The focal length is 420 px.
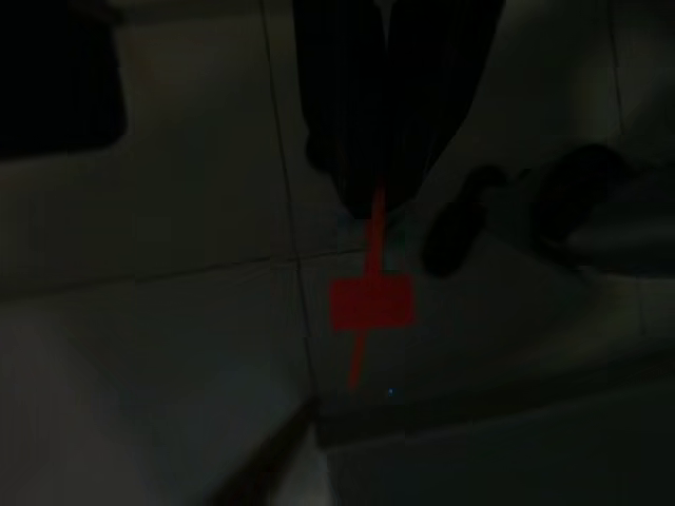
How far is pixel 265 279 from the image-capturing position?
2.149 feet

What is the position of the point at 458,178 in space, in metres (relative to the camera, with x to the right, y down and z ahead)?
(0.190, -0.130, 0.662)

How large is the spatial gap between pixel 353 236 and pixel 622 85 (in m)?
0.509

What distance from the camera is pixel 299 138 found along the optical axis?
0.642m

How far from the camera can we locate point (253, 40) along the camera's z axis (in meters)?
0.623

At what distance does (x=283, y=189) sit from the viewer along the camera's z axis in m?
0.646

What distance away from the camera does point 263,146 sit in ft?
2.093

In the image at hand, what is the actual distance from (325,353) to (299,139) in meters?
0.338

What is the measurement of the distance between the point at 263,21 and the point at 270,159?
20.4 cm

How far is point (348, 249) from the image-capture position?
0.661m

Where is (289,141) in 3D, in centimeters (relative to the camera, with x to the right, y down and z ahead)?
(-7.5, -18.2, 64.1)

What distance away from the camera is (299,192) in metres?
0.648

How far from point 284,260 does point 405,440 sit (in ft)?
1.025

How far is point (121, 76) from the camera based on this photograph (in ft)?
2.013
